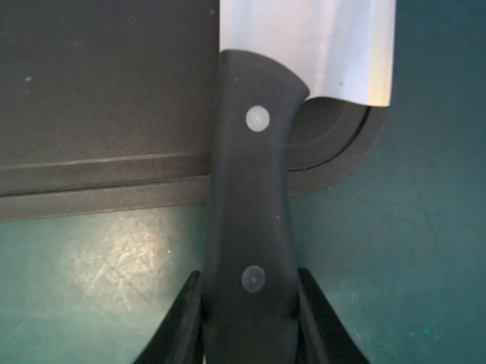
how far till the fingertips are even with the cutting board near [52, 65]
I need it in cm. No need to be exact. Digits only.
3

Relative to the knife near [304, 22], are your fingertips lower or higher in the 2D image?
lower

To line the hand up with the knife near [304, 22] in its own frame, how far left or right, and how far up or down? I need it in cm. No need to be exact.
right 2, up 9

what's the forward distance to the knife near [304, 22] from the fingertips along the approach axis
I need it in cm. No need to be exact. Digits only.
4

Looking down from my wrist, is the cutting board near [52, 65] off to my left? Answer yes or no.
yes

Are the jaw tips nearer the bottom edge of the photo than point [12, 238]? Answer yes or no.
yes

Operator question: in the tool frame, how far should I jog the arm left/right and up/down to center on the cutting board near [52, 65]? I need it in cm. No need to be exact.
left 8, up 8

